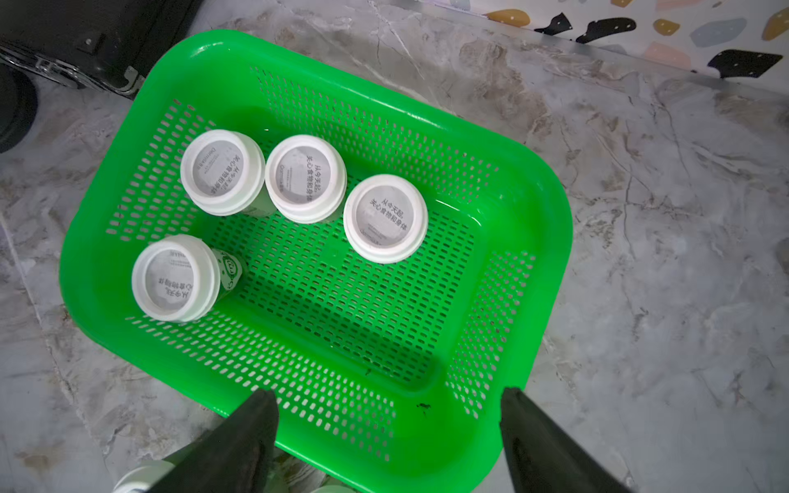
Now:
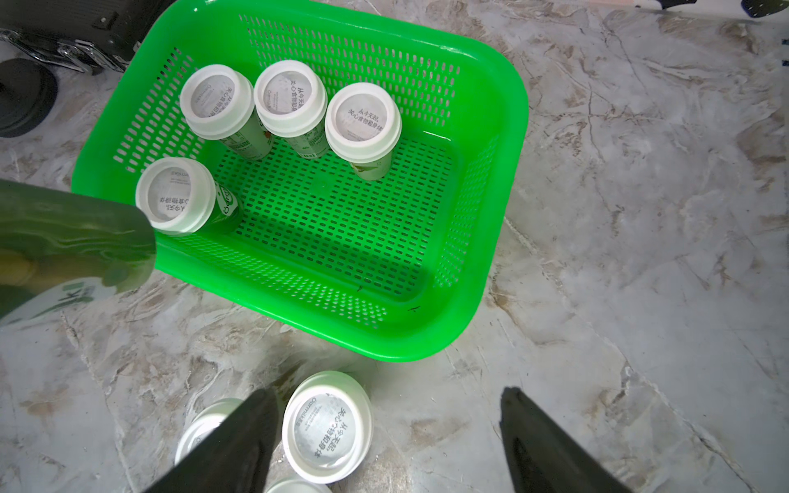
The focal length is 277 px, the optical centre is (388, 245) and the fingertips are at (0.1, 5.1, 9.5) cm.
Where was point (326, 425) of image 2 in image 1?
out of view
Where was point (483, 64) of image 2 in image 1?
[528, 172]
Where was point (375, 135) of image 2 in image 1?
[399, 236]
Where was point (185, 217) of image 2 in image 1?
[188, 308]
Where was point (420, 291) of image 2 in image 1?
[430, 382]
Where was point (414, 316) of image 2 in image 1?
[426, 427]
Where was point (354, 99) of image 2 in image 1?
[377, 190]
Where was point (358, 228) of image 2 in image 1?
[370, 306]
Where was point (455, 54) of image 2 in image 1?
[496, 154]
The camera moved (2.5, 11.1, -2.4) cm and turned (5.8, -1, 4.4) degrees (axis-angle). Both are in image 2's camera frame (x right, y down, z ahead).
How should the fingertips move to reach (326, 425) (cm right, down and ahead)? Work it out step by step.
Same point in image 1: out of view, so can't triangulate
Estimated depth ≈ 22.0 cm
Right of the camera ≈ -5.0 cm
Down from the camera ≈ 13.4 cm
From the fingertips = (right, down, depth) - fingertips = (-5.0, 13.4, 22.0) - (0.1, 5.1, 9.5) = (-5.1, 8.3, 12.5) cm
Between the fingers? no
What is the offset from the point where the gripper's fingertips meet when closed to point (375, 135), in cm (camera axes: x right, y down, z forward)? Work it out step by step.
Same point in image 1: (399, 236)
Lens distortion: small
With the camera's turn undone = (399, 236) rotated by (-5.8, 1, -4.4) degrees = (404, 263)
Parallax in y = 263 - 135 = 128 px
Pixels from centre = 263 - 245 = 18 px
Depth = (focal length × move down - pixels from centre × move ahead) / parallax = (277 × 11.1 - 18 × (-2.4)) / 128 = (3074.7 - (-43.2)) / 128 = 3117.9 / 128 = 24.4 cm
Right of the camera ≈ -1.2 cm
Down from the camera ≈ -8.9 cm
From the fingertips = (right, down, depth) - fingertips = (-1.2, -8.9, 24.4) - (0.1, 5.1, 9.5) = (-1.3, -14.0, 14.9) cm
Between the fingers? no
